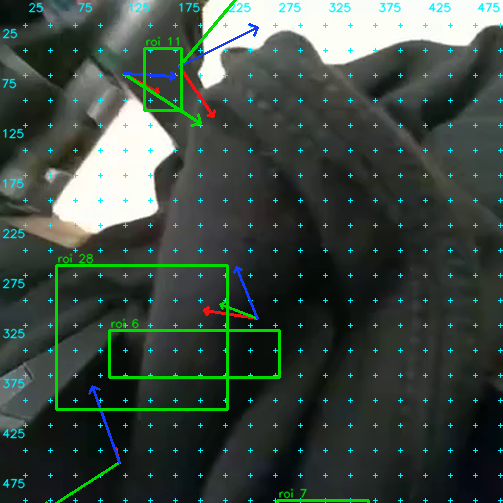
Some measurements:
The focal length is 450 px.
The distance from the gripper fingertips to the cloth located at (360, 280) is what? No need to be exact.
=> 4 cm
